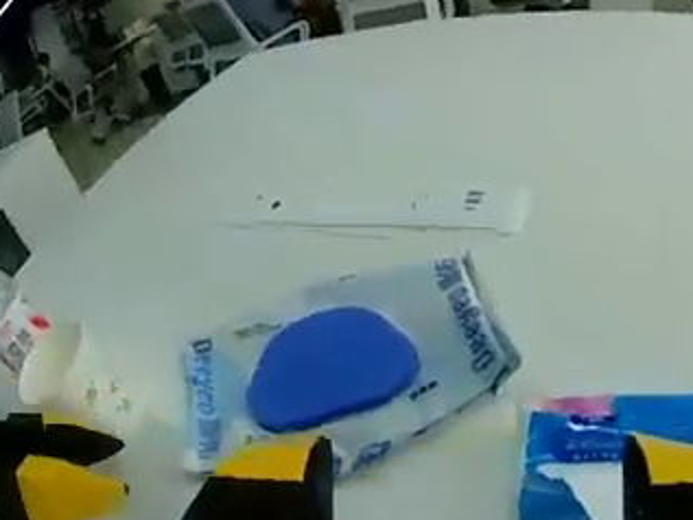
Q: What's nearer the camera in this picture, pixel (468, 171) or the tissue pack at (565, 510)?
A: tissue pack at (565, 510)
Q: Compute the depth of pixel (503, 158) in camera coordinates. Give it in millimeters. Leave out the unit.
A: 400
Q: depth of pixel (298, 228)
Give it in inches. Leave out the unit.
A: 16.7
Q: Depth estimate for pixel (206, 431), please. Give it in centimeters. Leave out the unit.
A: 27.4
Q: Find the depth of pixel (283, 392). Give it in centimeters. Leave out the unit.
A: 27.4
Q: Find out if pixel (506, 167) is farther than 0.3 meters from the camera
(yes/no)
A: Yes.
